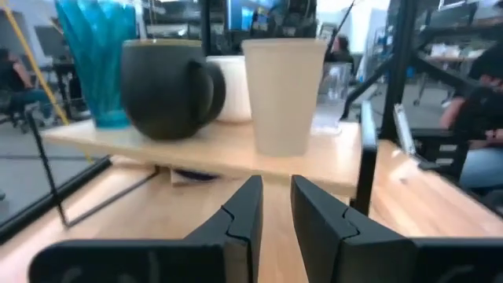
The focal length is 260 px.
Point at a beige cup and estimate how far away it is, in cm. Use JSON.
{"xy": [284, 59], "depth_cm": 21.3}
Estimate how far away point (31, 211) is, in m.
0.388
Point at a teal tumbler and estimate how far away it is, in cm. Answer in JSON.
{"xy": [97, 20], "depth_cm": 30.6}
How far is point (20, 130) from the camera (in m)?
3.659
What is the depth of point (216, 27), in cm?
117.7
